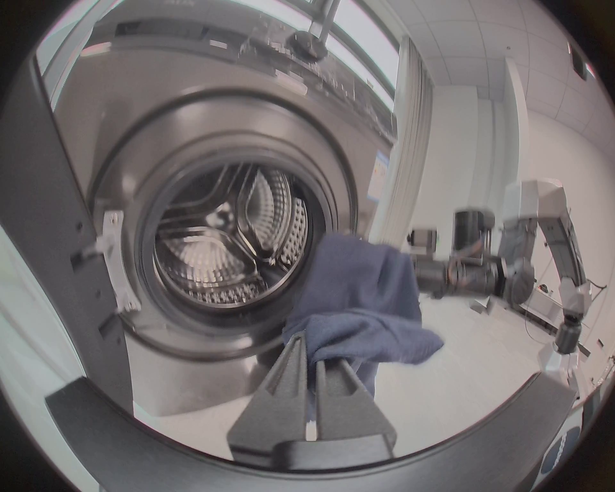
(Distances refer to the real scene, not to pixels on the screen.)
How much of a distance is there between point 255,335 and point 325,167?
34.2cm

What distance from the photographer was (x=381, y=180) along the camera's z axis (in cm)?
35.9

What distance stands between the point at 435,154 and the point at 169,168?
2.86 meters

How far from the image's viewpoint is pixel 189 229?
0.41 metres

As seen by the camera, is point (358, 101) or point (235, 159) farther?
point (358, 101)

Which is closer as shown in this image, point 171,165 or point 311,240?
point 171,165

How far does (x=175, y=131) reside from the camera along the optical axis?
124mm

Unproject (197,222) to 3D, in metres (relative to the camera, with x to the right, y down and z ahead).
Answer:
(-0.309, -0.064, 0.412)

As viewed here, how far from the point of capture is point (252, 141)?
0.18 m

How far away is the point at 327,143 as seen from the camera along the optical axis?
0.24 metres

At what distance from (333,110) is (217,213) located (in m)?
0.39

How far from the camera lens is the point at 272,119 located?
18.1 centimetres

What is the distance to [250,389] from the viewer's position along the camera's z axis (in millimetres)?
360

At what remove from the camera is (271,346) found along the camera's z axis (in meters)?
0.34

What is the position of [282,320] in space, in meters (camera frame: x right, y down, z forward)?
(-0.054, 0.160, 0.331)

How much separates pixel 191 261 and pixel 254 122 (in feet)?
1.45

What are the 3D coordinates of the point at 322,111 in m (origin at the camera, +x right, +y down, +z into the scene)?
(0.022, -0.199, 0.205)

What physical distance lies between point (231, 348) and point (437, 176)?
2775mm

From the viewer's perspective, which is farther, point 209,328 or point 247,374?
point 247,374

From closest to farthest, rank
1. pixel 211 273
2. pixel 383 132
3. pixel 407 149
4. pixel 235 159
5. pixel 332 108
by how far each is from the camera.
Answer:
pixel 235 159 → pixel 332 108 → pixel 383 132 → pixel 211 273 → pixel 407 149

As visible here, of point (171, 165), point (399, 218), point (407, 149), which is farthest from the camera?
point (399, 218)

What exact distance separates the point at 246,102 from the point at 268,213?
0.42 meters

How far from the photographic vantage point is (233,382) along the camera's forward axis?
0.31m
